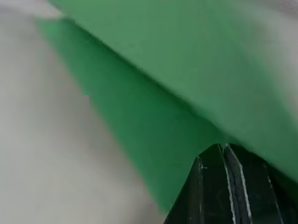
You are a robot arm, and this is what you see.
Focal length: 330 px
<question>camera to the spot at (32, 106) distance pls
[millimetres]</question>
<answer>108 mm</answer>
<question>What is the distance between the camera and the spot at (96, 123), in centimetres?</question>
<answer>10.7 cm</answer>
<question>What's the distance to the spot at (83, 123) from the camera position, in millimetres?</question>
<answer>107 mm</answer>
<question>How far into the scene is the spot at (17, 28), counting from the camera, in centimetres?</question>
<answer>12.7 cm</answer>
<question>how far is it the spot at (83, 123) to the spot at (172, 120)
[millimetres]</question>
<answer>28 mm</answer>
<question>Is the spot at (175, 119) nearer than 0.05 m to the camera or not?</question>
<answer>No</answer>
